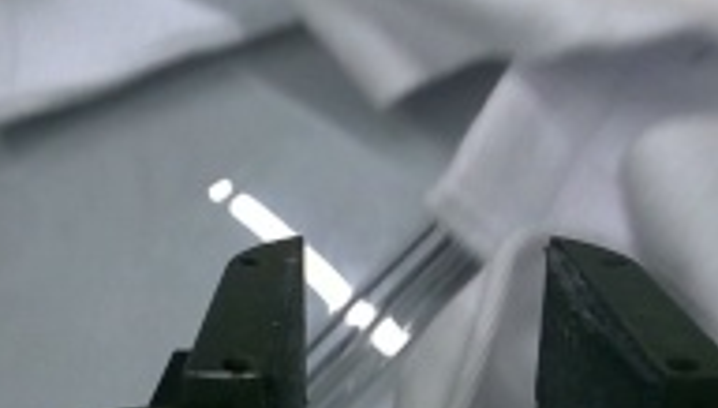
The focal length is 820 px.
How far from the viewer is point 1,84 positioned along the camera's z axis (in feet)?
0.670

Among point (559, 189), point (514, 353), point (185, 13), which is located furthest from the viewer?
point (185, 13)

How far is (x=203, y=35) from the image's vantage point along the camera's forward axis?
19.7 cm

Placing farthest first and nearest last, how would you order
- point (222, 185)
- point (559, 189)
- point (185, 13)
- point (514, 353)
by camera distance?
point (185, 13), point (222, 185), point (559, 189), point (514, 353)

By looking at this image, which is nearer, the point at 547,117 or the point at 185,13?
the point at 547,117

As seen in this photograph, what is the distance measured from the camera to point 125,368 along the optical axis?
0.510ft

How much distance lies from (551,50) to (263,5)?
2.94 inches

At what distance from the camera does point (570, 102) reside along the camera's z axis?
0.155 meters

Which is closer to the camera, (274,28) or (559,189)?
(559,189)

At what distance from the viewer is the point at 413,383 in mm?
124

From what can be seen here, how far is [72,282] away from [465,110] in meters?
0.091

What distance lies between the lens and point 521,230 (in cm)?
13.1

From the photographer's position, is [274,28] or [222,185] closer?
[222,185]

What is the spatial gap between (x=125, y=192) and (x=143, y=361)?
0.045 meters

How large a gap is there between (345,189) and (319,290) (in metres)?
0.025

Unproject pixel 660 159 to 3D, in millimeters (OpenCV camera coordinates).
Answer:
(49, -7, 134)

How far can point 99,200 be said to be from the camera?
0.604ft

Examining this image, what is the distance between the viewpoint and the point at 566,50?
0.150m

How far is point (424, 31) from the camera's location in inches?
6.41

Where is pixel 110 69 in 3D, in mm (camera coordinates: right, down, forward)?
(-60, -32, 198)

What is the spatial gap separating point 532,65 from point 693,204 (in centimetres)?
4.1

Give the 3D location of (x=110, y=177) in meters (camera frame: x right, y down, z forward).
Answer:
(-0.057, -0.006, 0.188)

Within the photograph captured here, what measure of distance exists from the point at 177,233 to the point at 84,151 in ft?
0.130
